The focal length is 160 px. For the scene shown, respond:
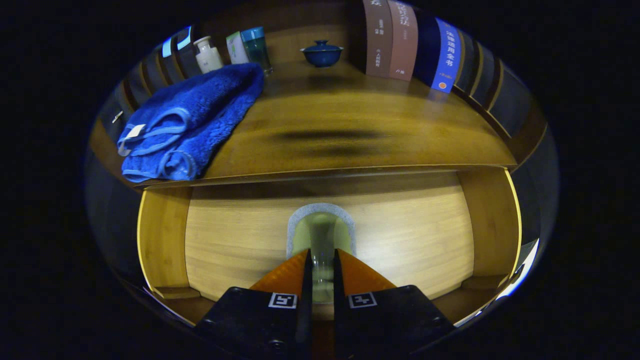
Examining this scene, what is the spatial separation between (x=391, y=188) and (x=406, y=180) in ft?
0.106

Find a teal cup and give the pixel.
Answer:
(256, 45)

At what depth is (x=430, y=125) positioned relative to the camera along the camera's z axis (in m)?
0.120

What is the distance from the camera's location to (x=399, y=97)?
0.475 ft

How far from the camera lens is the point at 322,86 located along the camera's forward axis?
0.161 m

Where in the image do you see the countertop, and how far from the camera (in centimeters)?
[380, 115], 12.7 centimeters

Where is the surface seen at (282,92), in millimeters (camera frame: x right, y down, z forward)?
(-49, -129, 161)

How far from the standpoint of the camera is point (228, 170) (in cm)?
10.8

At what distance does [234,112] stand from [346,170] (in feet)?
0.414

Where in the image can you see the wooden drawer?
(162,235)

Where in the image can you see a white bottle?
(207, 54)

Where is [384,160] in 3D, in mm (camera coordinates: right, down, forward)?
(41, -20, 103)

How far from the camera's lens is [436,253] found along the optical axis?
165 mm

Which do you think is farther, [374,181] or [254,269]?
[374,181]

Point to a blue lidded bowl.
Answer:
(322, 52)

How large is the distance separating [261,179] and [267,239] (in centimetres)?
12.4

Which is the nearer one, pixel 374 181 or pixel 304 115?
pixel 304 115

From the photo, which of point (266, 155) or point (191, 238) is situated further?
point (191, 238)

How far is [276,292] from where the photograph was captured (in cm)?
7.0

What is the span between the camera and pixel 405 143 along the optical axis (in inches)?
4.31

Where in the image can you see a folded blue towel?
(195,120)

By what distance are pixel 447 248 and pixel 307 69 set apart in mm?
383

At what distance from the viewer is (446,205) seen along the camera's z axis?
19.6 cm
